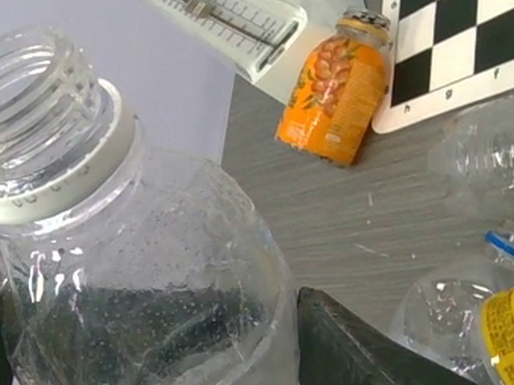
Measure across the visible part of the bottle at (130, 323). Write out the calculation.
Physical size ~ 6.0 cm
Opposite edges: (13, 364), (288, 270)
Apparent size = sqrt((288 - 13)**2 + (364 - 270)**2) = 291 px
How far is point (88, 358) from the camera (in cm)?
12.3
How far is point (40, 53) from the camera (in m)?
0.106
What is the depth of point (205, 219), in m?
0.126
